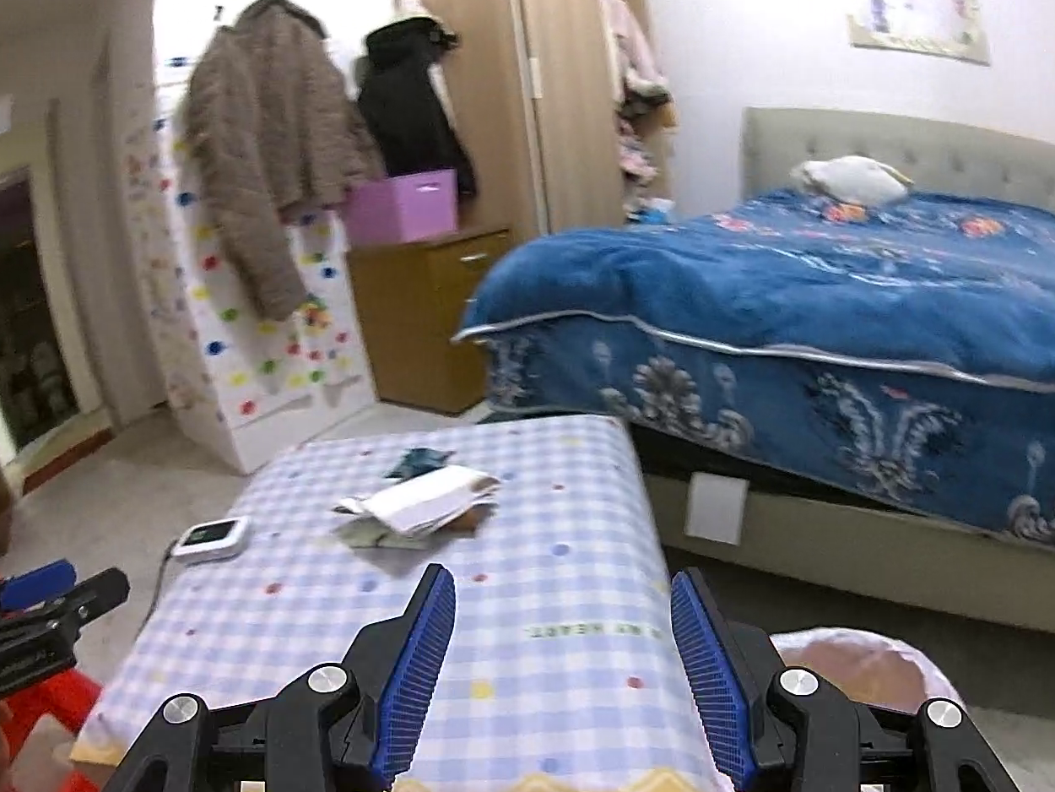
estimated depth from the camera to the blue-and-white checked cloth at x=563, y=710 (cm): 29
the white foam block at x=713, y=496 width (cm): 8
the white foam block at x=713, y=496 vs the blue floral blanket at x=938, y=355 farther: white foam block
